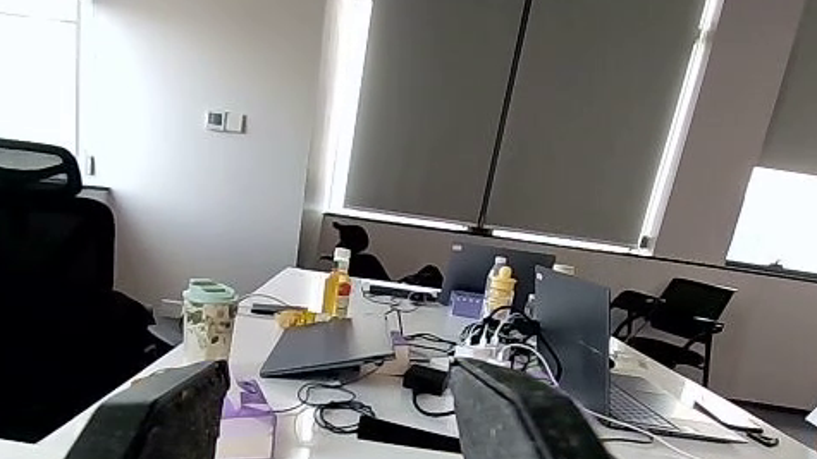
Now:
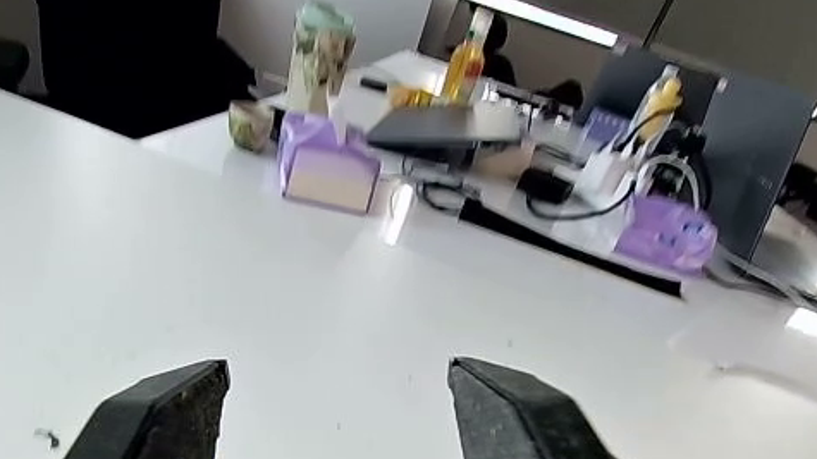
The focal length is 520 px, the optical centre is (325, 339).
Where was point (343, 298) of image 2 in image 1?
out of view
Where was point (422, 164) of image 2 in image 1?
[316, 385]
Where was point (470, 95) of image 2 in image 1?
[347, 308]
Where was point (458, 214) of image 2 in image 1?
[356, 432]
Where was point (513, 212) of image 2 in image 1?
[404, 415]
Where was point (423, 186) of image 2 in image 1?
[321, 410]
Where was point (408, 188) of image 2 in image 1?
[307, 418]
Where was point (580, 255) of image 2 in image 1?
hidden
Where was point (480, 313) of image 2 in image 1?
out of view
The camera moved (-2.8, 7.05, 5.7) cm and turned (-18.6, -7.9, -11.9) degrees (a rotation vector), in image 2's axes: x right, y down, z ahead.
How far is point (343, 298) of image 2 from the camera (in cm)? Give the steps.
In image 1: out of view, so can't triangulate
Depth ≈ 42.0 cm
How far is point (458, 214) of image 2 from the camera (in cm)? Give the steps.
In image 1: (356, 432)
Lens distortion: small
With the camera's turn undone = (356, 432) rotated by (18.6, 7.9, 11.9) degrees = (426, 275)
Shift in y = 275 - 214 = 61 px
Pixels from centre = 275 - 339 = -64 px
Depth = (focal length × move down - pixels from centre × move ahead) / shift = (520 × 7.05 - (-64) × 5.7) / 61 = (3666 - (-364.8)) / 61 = 4030.8 / 61 = 66.1 cm
